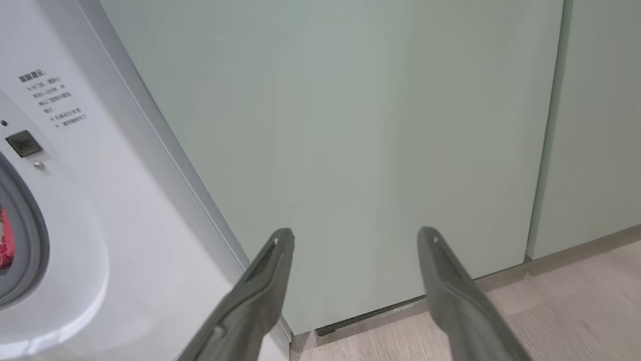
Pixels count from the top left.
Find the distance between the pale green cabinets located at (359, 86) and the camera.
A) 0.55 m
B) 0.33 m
B
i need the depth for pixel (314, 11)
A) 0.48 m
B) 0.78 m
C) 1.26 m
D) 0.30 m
D
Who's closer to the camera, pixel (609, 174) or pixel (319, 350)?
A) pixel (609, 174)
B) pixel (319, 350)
A
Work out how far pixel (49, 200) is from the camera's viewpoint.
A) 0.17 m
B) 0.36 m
B
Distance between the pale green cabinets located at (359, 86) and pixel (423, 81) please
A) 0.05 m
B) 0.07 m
B
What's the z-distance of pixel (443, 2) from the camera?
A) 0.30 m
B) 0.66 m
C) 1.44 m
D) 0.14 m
A
